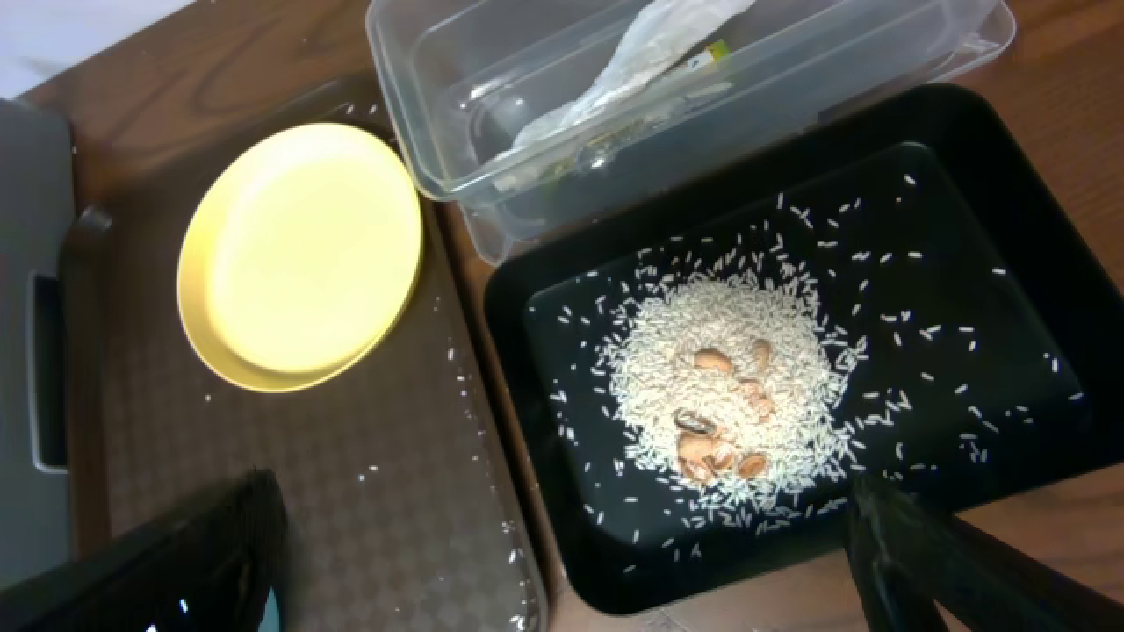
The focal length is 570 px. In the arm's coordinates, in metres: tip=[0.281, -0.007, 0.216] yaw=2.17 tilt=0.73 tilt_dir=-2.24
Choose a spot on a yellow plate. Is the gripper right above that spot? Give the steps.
Yellow plate: pixel (302, 243)
Where the gripper would land: (663, 484)
Error right in the picture ≈ -0.238 m
Error up in the picture ≈ 0.155 m
Picture right, in the arm's axes = (cos(yaw), sin(yaw)) = (cos(2.17), sin(2.17)) = (-0.564, 0.826)
Picture up, in the arm's axes = (-sin(yaw), cos(yaw)) = (-0.826, -0.564)
Move = error right × picture right + error up × picture up = -0.238 × (-0.564, 0.826) + 0.155 × (-0.826, -0.564) = (0.006, -0.284) m
New position = tip + move = (0.281, -0.007) + (0.006, -0.284) = (0.287, -0.291) m
Distance to move = √(0.006² + (-0.284)²) = 0.284 m
Lined up (within 0.02 m)? 0.284 ≥ 0.02, so no
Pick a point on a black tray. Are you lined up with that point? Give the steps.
Black tray: pixel (977, 216)
Where the gripper would land: (663, 484)
Error right in the picture ≈ 0.165 m
Error up in the picture ≈ 0.135 m
Picture right, in the arm's axes = (cos(yaw), sin(yaw)) = (cos(2.17), sin(2.17)) = (-0.564, 0.826)
Picture up, in the arm's axes = (-sin(yaw), cos(yaw)) = (-0.826, -0.564)
Move = error right × picture right + error up × picture up = 0.165 × (-0.564, 0.826) + 0.135 × (-0.826, -0.564) = (-0.205, 0.060) m
New position = tip + move = (0.281, -0.007) + (-0.205, 0.060) = (0.076, 0.053) m
Distance to move = √((-0.205)² + 0.060²) = 0.214 m
Lined up (within 0.02 m)? 0.214 ≥ 0.02, so no
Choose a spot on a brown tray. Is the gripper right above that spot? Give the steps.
Brown tray: pixel (411, 560)
Where the gripper would land: (663, 484)
Error right in the picture ≈ -0.145 m
Error up in the picture ≈ -0.045 m
Picture right, in the arm's axes = (cos(yaw), sin(yaw)) = (cos(2.17), sin(2.17)) = (-0.564, 0.826)
Picture up, in the arm's axes = (-sin(yaw), cos(yaw)) = (-0.826, -0.564)
Move = error right × picture right + error up × picture up = -0.145 × (-0.564, 0.826) + (-0.045) × (-0.826, -0.564) = (0.119, -0.094) m
New position = tip + move = (0.281, -0.007) + (0.119, -0.094) = (0.400, -0.101) m
Distance to move = √(0.119² + (-0.094)²) = 0.152 m
Lined up (within 0.02 m)? 0.152 ≥ 0.02, so no
